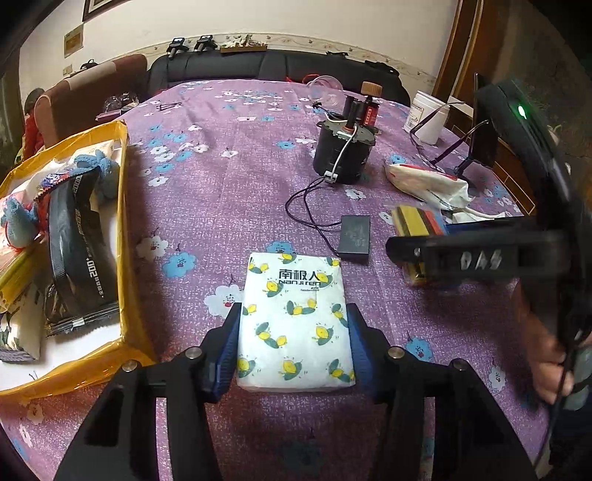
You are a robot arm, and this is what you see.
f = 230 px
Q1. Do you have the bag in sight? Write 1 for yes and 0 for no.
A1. 1

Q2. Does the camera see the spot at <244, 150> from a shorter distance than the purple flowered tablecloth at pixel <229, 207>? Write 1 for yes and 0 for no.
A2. 0

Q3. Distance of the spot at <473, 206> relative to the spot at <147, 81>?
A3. Roughly 1882 millimeters

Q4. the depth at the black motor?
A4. Roughly 205 millimeters

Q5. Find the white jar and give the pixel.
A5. <435, 130>

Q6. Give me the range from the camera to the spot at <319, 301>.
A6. Roughly 109 millimeters

